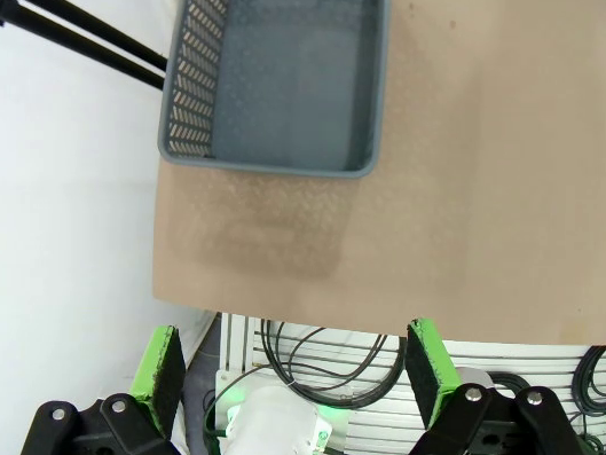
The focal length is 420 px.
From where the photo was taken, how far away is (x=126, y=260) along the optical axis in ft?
3.00

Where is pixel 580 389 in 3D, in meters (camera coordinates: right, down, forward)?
(0.509, 0.304, 0.606)

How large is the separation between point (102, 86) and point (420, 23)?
2.440 ft

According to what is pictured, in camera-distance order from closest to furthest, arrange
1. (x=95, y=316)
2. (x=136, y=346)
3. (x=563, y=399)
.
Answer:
(x=563, y=399) < (x=95, y=316) < (x=136, y=346)

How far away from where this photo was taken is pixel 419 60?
0.48 metres

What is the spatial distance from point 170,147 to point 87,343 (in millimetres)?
594

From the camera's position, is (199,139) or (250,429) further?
(250,429)

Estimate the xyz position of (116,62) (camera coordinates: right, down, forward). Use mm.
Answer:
(-275, -238, 532)

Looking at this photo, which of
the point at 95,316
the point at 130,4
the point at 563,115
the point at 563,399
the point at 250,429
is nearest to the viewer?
the point at 563,115

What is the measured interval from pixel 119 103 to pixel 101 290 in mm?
450

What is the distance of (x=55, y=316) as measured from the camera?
0.68m

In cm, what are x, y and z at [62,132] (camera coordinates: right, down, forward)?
(-48.1, -18.5, 71.8)

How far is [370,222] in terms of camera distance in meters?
0.51

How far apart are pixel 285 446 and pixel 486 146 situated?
0.50 metres

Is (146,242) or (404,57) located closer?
(404,57)

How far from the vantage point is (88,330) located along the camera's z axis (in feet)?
2.58

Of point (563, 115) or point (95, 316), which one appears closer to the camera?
point (563, 115)

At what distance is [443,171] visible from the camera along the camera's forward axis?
487 millimetres

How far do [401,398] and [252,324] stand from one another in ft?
0.93

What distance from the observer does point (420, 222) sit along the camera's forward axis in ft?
1.63

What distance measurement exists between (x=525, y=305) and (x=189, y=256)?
0.45 metres

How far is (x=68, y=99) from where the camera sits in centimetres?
73.9

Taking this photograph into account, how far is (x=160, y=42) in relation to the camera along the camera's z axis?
1267 millimetres
